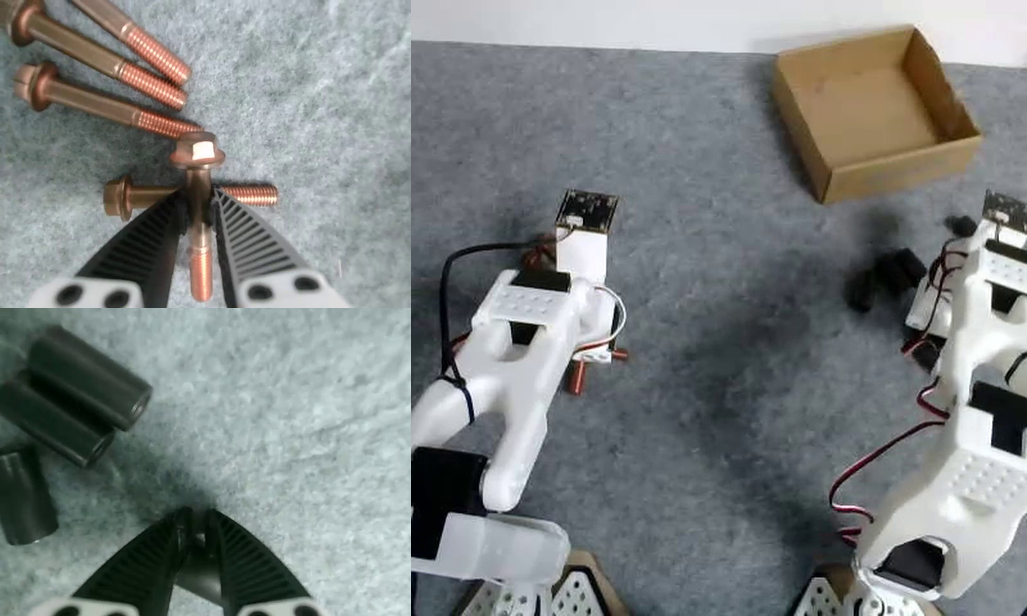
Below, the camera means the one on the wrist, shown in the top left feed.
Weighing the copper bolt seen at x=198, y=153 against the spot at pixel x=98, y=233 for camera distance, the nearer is the copper bolt seen at x=198, y=153.
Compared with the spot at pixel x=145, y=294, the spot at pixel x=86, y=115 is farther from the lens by 0.051 metres.
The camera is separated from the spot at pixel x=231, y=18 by 0.114 metres.
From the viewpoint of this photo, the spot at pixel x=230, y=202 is 0.112 metres away.
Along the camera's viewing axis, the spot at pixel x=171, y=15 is 0.114 metres out.
